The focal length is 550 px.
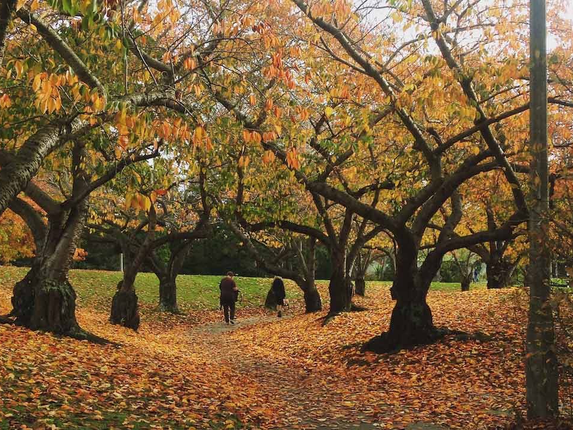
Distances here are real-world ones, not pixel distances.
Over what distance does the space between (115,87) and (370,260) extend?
119 feet

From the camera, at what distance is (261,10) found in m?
11.8

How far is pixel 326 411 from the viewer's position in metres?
8.26

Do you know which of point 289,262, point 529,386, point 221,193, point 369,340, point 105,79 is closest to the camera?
point 529,386

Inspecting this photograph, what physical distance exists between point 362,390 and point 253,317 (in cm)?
1632

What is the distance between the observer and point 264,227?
1727cm

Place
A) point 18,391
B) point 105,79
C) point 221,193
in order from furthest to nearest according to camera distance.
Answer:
point 221,193
point 105,79
point 18,391

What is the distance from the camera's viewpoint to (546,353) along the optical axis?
5.37 meters

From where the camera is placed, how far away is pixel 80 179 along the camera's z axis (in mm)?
13759

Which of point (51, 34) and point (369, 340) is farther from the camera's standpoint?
point (369, 340)

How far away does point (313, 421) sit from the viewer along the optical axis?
766 centimetres

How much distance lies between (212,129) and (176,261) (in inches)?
687

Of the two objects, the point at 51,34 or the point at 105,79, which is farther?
the point at 105,79

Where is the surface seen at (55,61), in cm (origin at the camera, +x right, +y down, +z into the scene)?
(-393, -261, 933)

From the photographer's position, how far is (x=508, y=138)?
11.1 meters

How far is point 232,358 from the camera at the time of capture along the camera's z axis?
46.7 feet

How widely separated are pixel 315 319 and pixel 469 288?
14215mm

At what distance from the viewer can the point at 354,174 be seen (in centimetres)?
1511

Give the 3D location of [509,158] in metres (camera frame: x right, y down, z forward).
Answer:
(4.81, -1.22, 11.80)

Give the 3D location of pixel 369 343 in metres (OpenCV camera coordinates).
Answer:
(1.92, 2.98, 12.70)

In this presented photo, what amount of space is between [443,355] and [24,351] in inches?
308

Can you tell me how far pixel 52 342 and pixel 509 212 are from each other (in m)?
11.2

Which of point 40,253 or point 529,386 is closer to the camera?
point 529,386
